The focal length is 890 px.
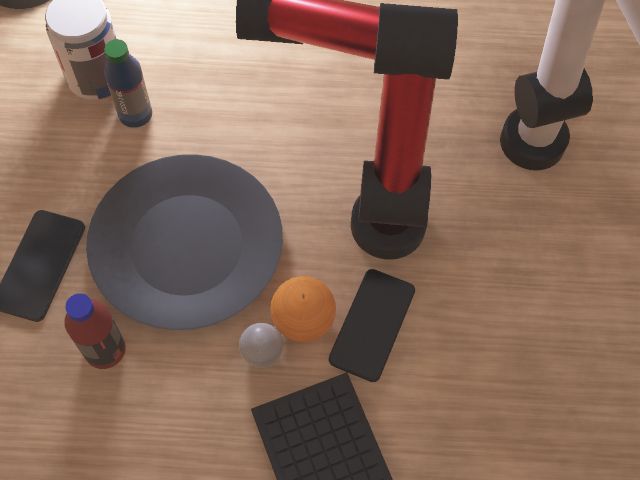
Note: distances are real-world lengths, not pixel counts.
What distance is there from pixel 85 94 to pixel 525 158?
0.643 metres

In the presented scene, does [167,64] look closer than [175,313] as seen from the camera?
No

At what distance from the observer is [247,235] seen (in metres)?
1.221

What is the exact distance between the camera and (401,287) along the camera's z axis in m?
1.190

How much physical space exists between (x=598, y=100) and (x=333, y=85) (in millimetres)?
399

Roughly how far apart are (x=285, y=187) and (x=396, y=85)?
29.7 cm

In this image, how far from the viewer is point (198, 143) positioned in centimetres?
129.2

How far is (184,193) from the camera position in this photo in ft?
4.101

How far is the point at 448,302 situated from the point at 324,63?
1.394 ft

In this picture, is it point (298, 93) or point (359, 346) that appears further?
point (298, 93)

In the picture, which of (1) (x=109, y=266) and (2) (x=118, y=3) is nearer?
(1) (x=109, y=266)

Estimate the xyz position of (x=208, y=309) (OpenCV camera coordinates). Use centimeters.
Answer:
(-14.6, 9.1, 116.4)

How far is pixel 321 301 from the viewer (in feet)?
3.641

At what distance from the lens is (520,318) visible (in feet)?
3.879

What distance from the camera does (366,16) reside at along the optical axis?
1.024 metres

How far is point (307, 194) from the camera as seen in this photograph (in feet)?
4.129

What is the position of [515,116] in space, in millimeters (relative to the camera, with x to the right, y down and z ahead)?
(281, -178, 1281)
